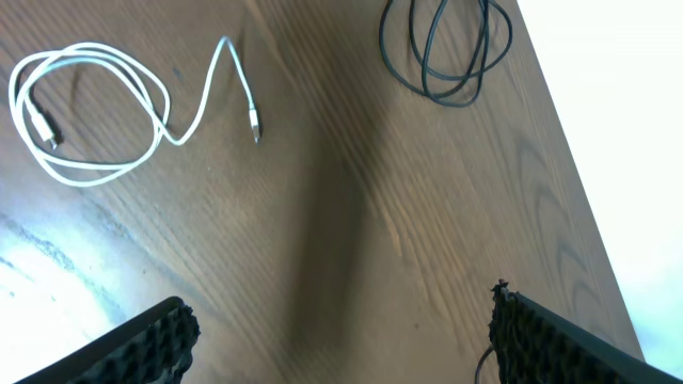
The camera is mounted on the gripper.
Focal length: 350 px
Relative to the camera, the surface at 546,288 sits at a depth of 0.546 metres.
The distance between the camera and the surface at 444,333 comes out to 0.448 metres.
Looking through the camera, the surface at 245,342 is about 0.328 metres away.
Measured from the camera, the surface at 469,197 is 0.452 metres away.
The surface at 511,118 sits 0.480 metres from the camera.
